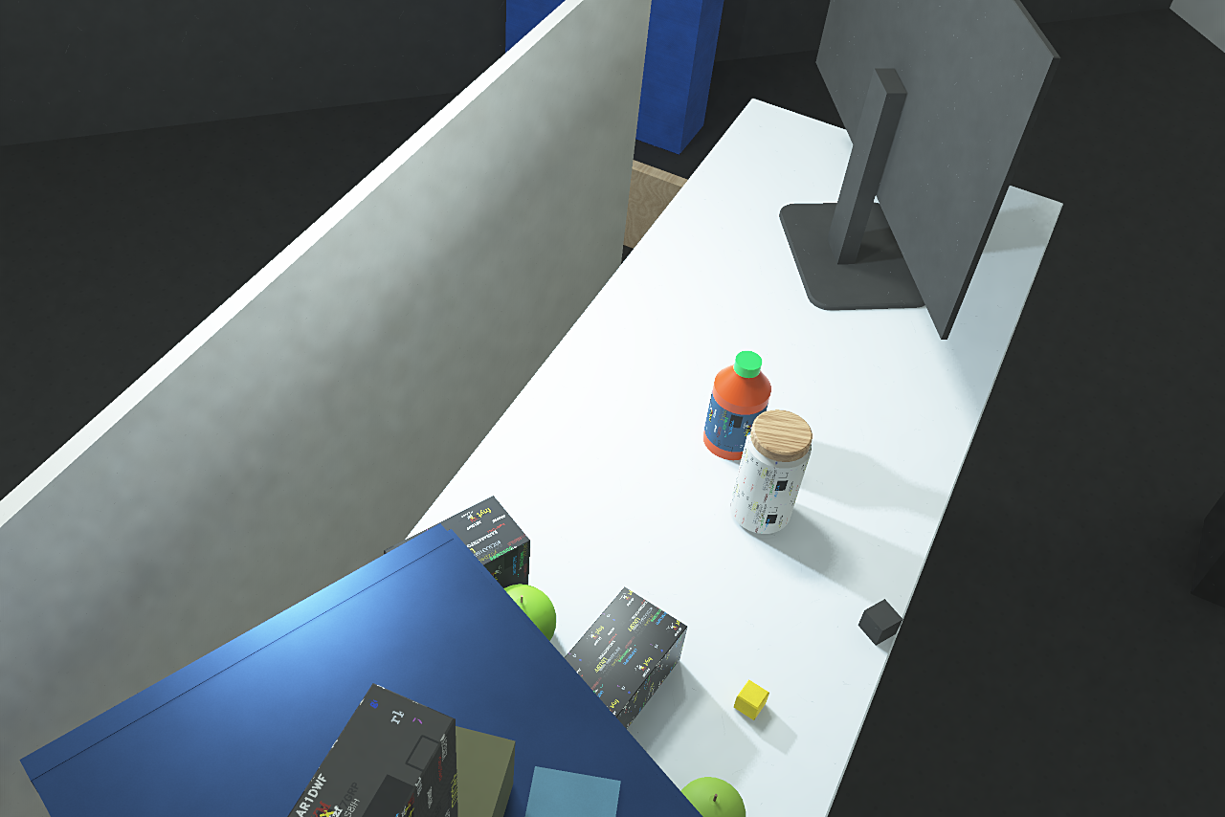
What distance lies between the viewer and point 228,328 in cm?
116.9

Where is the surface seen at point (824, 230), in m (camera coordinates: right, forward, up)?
(0.299, 1.676, 0.252)

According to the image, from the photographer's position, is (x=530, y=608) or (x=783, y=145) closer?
(x=530, y=608)

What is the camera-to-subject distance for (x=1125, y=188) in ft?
11.271

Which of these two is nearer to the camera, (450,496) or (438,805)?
(438,805)

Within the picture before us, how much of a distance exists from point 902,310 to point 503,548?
0.700 m

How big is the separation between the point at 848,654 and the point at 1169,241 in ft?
8.336

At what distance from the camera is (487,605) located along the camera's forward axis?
75.2 cm

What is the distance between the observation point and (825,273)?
161.2cm

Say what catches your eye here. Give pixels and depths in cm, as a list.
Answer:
- bottle [735, 406]: 131.7 cm
- box [628, 653]: 112.3 cm

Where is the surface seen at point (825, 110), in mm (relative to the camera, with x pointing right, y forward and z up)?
(643, 3584, 900)

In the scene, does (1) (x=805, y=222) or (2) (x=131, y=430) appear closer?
(2) (x=131, y=430)

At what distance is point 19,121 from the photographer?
310.5 centimetres

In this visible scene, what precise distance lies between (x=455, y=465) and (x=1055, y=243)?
6.730 ft

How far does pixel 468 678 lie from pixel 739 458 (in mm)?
715

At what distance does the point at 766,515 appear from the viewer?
1.282m

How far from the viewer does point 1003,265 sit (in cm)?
167.2

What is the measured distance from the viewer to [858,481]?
1377 mm
